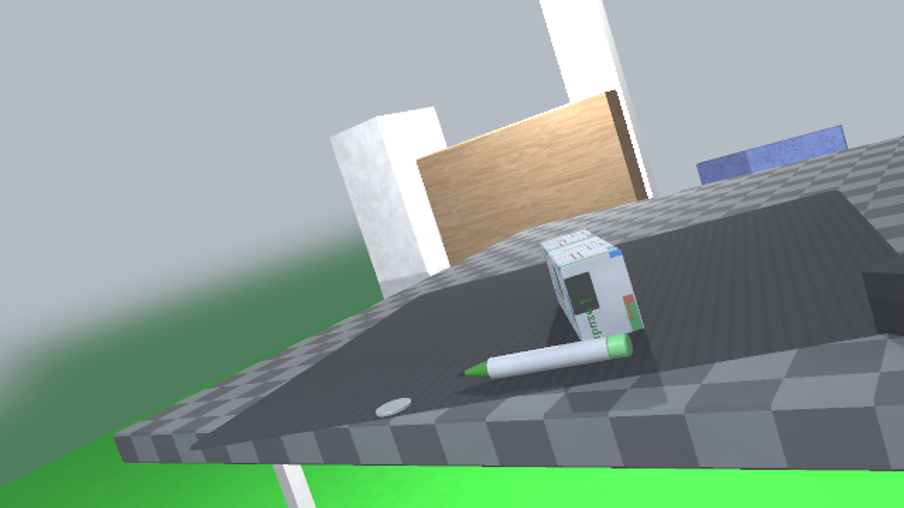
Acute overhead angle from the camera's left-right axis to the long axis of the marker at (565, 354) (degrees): 25
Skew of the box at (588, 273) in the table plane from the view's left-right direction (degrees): 87
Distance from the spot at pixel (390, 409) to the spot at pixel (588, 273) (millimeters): 151
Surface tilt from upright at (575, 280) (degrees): 0
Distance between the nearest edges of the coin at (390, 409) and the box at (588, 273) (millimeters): 116
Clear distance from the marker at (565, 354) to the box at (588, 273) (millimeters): 24
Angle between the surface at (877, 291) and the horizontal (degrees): 90
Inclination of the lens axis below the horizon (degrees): 6
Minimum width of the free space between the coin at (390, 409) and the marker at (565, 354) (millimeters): 34
